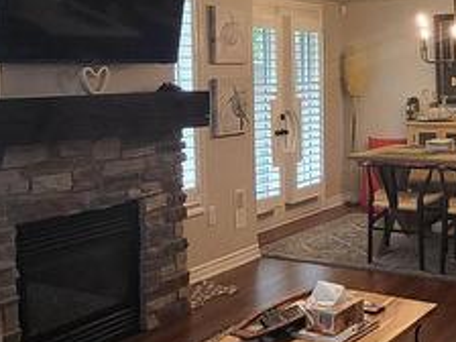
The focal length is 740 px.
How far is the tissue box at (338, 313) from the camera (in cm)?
271.7
